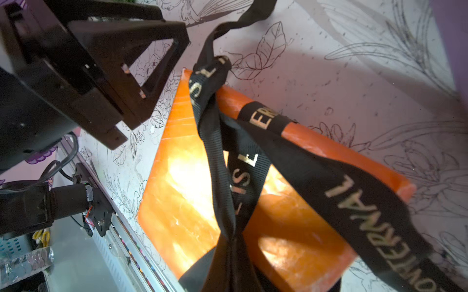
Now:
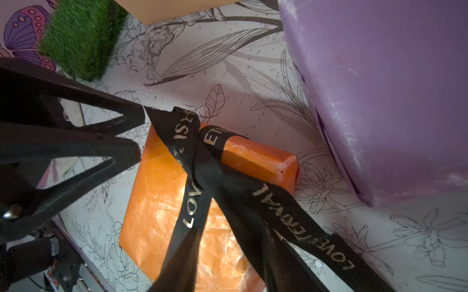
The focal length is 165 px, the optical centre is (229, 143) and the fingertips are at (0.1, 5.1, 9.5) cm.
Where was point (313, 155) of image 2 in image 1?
[427, 131]
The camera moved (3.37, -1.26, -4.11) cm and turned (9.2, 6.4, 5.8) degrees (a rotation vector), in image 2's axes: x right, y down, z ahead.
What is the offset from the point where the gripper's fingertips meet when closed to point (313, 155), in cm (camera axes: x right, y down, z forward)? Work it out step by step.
In image 1: (427, 131)
Lens distortion: small
Without the rotation = (427, 131) rotated by (-9.2, -6.4, -5.8) degrees = (385, 141)
Disparity in x = 385 - 313 = 72 px
Pixels from centre = 385 - 229 = 156 px
Depth = (focal length × move right - pixels from centre × move ahead) / disparity = (165 × 3.37 - 156 × (-4.11)) / 72 = (556.05 - (-641.16)) / 72 = 1197.21 / 72 = 16.6 cm
Right of the camera = (x - centre x) × depth / focal length = (313 - 229) × 16.6 / 165 = 8.5 cm
Down from the camera = (y - centre y) × depth / focal length = (155 - 143) × 16.6 / 165 = 1.2 cm
From the fingertips = (right, down, depth) - fingertips = (8.5, 1.2, 16.6) - (0.1, 5.1, 9.5) = (8.4, -3.9, 7.1) cm
Between the fingers? no
